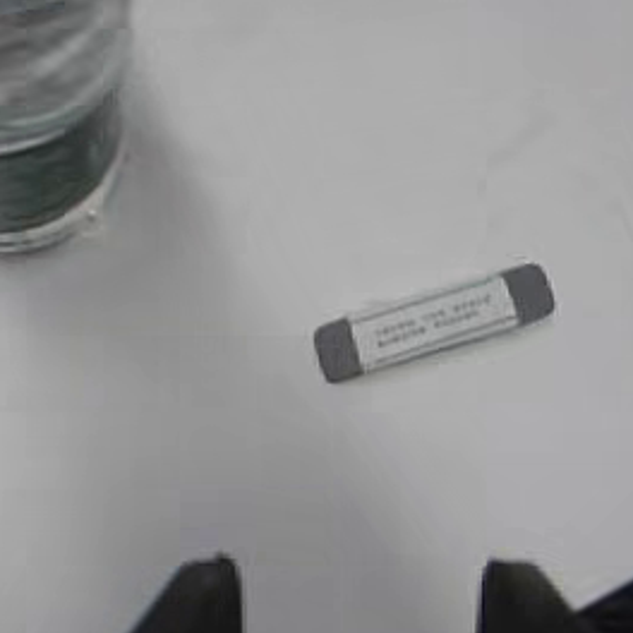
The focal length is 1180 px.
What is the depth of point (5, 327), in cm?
29.8
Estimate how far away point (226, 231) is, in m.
0.31
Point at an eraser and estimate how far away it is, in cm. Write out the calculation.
Location: (485, 308)
Edge pixels: (320, 356), (549, 286)
Size in the image = √((549 − 320)² + (356 − 286)²) = 239 px
Physical size ≈ 6.6 cm
Distance = focal length × physical size / size in the image = 1180 × 6.6 / 239 = 32.6 cm
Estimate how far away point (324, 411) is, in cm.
30.8
